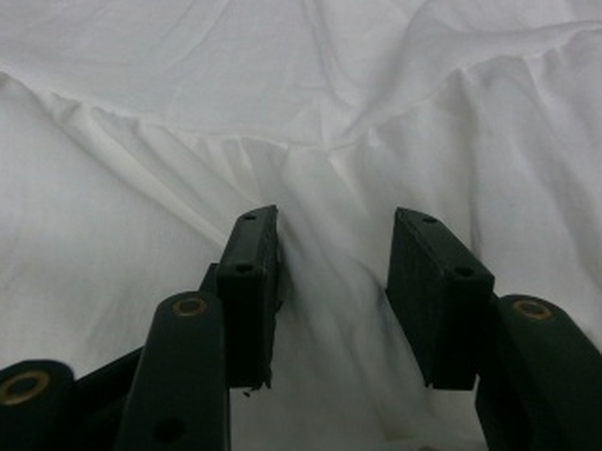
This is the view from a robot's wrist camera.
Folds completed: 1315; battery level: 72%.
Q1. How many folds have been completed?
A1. 1315 folds have been completed.

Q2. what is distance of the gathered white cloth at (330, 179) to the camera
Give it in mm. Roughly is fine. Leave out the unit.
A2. 131

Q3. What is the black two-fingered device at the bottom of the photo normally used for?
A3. Gripping and picking up objects

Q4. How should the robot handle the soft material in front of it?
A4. Pinch a fold gently and lift slowly so the fabric doesn't snag or tear.

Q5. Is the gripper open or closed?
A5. Open

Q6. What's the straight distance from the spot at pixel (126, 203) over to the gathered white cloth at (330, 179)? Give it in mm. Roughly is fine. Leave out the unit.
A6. 66

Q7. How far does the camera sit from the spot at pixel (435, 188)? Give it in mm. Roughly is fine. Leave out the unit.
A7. 127

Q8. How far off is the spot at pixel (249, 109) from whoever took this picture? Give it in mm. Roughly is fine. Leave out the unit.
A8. 153

